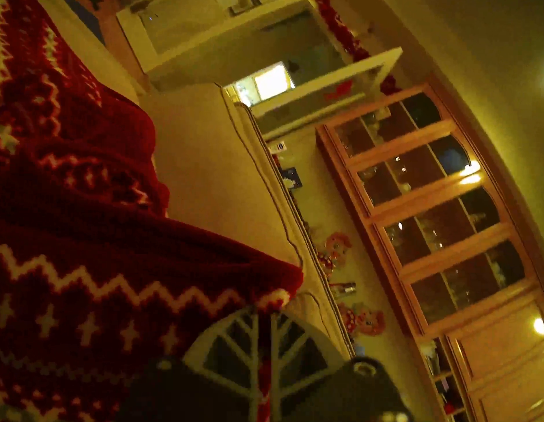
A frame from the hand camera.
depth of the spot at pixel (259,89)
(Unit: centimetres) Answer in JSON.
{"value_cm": 403.0}
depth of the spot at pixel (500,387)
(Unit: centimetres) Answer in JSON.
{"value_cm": 147.9}
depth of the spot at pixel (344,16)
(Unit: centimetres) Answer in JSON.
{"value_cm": 285.4}
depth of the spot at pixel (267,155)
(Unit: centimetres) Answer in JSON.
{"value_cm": 100.1}
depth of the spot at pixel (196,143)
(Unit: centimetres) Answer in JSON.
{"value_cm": 69.7}
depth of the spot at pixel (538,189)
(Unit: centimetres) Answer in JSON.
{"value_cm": 162.6}
